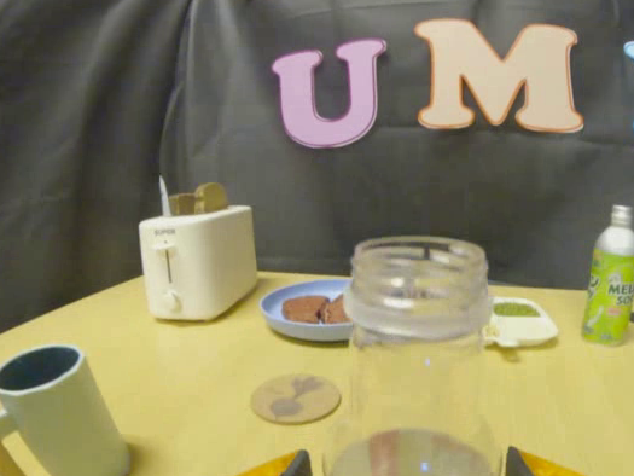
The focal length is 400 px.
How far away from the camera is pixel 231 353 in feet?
1.441

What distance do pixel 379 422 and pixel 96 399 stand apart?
0.211 m

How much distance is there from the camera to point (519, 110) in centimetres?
68.7

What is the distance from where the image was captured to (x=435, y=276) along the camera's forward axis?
8.7 cm

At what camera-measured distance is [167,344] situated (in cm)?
47.6

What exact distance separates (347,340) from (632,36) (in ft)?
2.947

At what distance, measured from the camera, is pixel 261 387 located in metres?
0.353

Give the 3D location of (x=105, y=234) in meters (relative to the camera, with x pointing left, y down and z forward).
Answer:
(0.575, -0.037, 0.959)

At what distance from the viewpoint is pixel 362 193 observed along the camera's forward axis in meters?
0.869

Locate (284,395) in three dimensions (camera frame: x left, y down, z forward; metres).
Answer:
(0.036, 0.161, 0.336)

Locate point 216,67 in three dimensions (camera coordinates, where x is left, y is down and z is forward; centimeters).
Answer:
(31.0, -55.3, 99.5)

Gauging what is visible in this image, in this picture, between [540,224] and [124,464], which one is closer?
[124,464]

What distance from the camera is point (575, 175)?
2.156 feet

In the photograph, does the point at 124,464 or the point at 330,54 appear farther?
the point at 330,54

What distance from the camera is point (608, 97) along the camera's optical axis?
0.597 meters

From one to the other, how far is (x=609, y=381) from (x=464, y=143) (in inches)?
23.86

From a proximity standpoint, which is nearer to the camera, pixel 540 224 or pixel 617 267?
pixel 617 267

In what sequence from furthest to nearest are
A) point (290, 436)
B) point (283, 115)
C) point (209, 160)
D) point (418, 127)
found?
point (209, 160), point (283, 115), point (418, 127), point (290, 436)

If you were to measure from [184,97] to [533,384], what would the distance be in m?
1.155

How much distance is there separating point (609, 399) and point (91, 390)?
1.386ft

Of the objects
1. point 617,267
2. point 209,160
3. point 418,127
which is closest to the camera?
point 617,267

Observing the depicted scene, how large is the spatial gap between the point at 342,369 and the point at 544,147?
2.070ft

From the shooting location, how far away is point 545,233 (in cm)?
70.4
